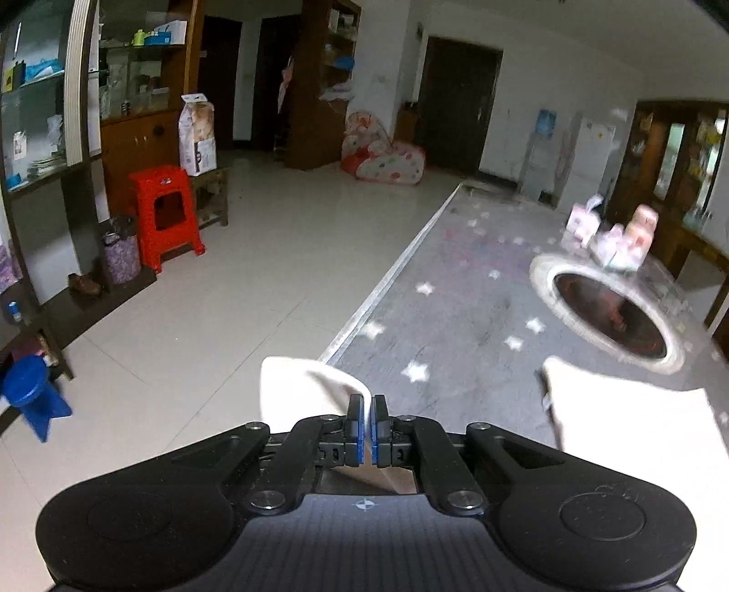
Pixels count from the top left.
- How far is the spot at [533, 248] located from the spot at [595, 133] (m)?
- ~4.2 m
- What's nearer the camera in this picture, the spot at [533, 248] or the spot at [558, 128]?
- the spot at [533, 248]
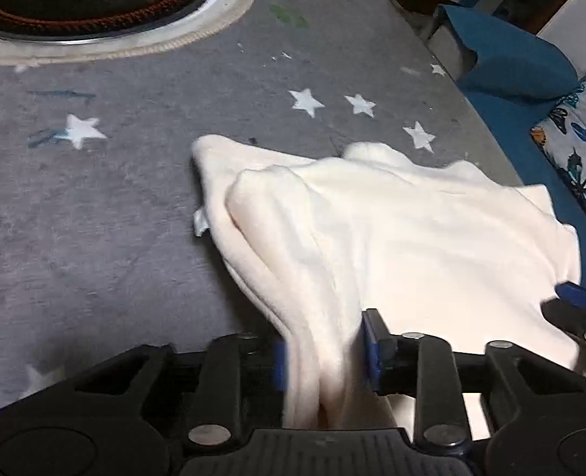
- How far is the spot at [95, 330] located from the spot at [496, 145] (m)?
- ~0.4 m
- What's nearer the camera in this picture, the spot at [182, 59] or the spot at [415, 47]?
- the spot at [182, 59]
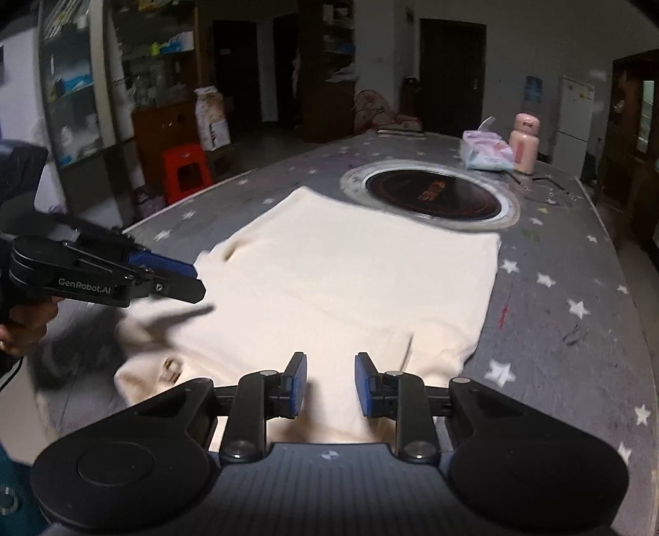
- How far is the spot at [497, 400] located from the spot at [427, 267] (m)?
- ~0.2 m
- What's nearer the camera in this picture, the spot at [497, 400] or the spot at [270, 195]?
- the spot at [497, 400]
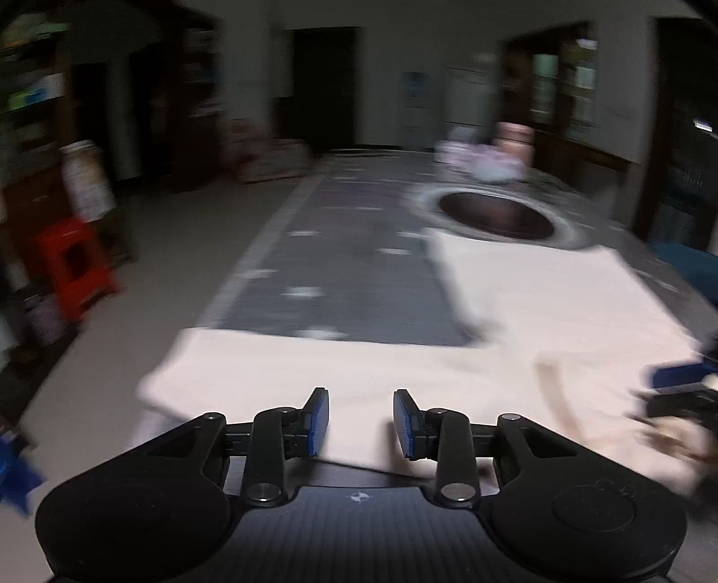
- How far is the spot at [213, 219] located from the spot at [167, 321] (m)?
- ~1.3 m
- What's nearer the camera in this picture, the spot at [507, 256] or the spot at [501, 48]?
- the spot at [507, 256]
